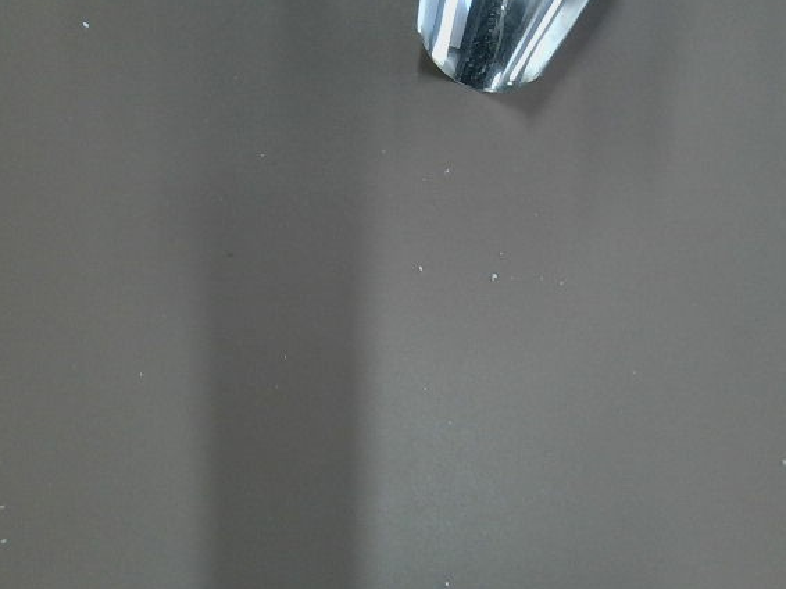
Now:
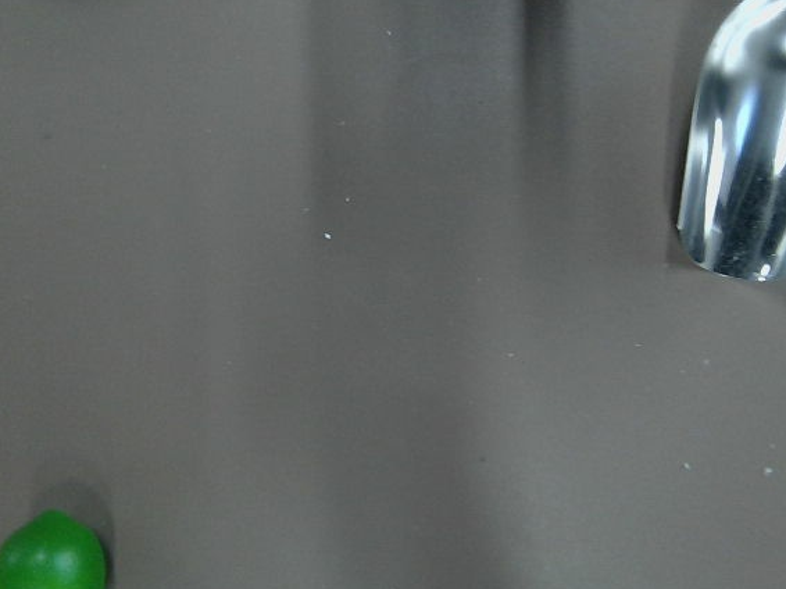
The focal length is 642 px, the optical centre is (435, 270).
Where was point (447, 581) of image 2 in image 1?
[194, 366]
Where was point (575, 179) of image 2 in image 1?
out of view
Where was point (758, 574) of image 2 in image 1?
[479, 370]
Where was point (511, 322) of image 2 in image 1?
[264, 123]
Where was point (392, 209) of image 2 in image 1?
[150, 0]
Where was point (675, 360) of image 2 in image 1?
[418, 168]
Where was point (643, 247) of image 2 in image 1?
[396, 56]
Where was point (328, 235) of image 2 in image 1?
[86, 24]
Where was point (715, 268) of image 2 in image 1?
[459, 76]
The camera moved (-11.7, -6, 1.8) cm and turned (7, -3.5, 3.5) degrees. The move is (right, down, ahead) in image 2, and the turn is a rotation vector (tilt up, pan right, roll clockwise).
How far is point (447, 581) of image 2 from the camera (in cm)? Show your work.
Same point in image 1: (194, 366)
Lens distortion: small
Corrected for the turn = (194, 366) rotated by (-7, 3.5, -3.5) degrees = (241, 459)
Parallax in x = 241 - 447 = -206 px
Pixels from centre = 241 - 435 = -194 px
Depth = (focal length × move right - pixels from centre × move ahead) / parallax = (642 × (-11.7) - (-194) × 1.8) / (-206) = (-7511.4 - (-349.2)) / (-206) = -7162.2 / (-206) = 34.8 cm
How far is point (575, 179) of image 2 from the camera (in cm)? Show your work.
Same point in image 1: out of view, so can't triangulate
Estimated depth ≈ 34.8 cm
